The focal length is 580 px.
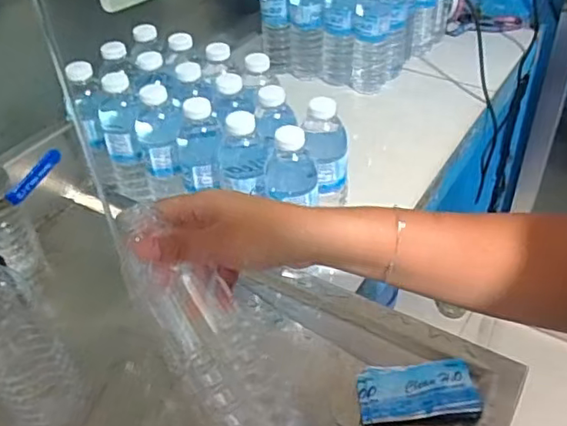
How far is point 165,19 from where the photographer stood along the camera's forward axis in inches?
45.66

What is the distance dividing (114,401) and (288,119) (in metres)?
0.355

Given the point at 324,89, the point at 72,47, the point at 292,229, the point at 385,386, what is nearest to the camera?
the point at 292,229

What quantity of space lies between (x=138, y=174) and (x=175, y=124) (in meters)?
0.081

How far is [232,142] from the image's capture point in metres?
0.661

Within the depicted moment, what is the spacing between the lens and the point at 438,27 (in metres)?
1.149

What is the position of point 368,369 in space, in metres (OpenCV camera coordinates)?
(0.083, 0.154, 0.569)

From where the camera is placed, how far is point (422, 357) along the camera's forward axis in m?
0.584

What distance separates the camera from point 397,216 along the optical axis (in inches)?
15.59

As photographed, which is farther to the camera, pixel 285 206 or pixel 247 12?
pixel 247 12

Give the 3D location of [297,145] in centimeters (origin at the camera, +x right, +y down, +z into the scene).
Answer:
(1.4, -7.0, 59.5)

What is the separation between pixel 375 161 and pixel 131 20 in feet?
1.750

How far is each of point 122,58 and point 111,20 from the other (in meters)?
0.070

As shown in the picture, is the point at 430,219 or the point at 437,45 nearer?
the point at 430,219

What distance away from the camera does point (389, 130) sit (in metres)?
1.092

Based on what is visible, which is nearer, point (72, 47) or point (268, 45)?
point (72, 47)

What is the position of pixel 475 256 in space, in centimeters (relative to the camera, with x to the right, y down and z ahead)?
(13.1, 2.9, 38.9)

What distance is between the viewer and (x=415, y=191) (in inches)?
46.51

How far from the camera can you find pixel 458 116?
1.065m

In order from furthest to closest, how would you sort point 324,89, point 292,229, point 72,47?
point 324,89 → point 72,47 → point 292,229

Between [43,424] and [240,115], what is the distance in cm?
35.2

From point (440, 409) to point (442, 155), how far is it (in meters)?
0.688

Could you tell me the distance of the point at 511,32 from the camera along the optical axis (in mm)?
1223
